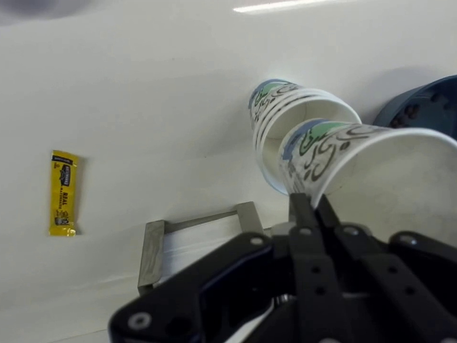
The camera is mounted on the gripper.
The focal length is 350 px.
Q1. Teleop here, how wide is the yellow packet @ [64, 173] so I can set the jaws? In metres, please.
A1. roughly 0.026 metres

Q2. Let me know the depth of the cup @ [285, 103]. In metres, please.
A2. roughly 0.243 metres

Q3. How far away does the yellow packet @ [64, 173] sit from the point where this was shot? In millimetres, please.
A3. roughly 382 millimetres

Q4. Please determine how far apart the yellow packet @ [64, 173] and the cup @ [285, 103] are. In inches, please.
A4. roughly 10.7 inches

